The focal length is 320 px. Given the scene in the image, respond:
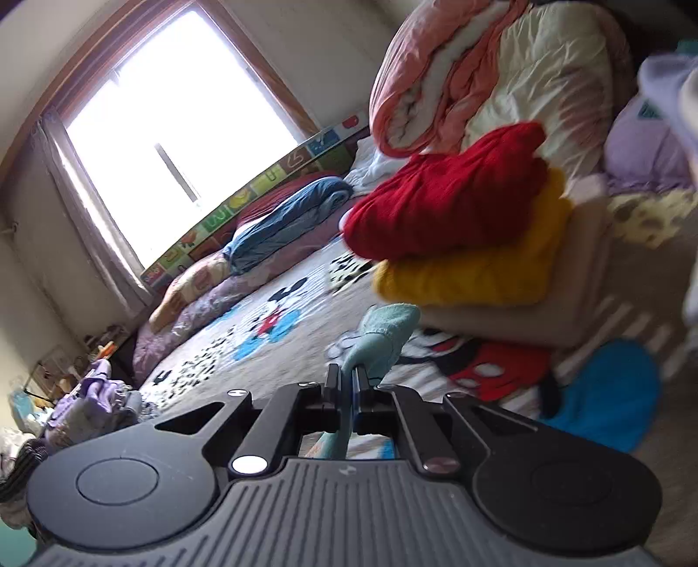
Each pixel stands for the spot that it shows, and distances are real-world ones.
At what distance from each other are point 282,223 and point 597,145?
1.070m

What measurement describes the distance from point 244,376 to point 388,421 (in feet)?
1.667

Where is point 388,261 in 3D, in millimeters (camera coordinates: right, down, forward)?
(42, -32, 316)

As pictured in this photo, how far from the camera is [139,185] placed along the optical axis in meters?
1.576

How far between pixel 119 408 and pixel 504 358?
67.1 centimetres

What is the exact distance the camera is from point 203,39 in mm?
1334

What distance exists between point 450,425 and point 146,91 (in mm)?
2198

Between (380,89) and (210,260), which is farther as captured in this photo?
(210,260)

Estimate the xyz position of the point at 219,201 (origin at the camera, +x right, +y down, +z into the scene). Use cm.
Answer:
(-70.0, -51.3, 165.3)

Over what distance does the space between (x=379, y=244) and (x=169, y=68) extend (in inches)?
79.37

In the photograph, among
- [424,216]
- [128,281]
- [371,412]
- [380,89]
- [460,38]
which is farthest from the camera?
[128,281]

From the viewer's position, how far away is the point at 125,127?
1447 mm

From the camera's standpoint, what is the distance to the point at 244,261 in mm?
1231

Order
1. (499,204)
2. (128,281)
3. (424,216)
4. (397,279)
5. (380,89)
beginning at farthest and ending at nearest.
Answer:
(128,281) → (380,89) → (397,279) → (424,216) → (499,204)

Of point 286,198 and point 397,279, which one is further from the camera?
point 286,198

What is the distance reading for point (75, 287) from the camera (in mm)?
1605

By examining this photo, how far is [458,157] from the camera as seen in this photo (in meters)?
0.250

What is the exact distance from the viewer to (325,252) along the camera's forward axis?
102.0cm

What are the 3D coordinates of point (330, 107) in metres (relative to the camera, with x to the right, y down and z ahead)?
(-0.080, -0.958, 1.465)

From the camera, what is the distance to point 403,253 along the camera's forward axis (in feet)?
0.895

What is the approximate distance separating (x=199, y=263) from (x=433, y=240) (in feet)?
4.580

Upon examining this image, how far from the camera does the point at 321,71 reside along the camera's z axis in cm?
139.4

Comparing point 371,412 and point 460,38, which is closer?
point 371,412
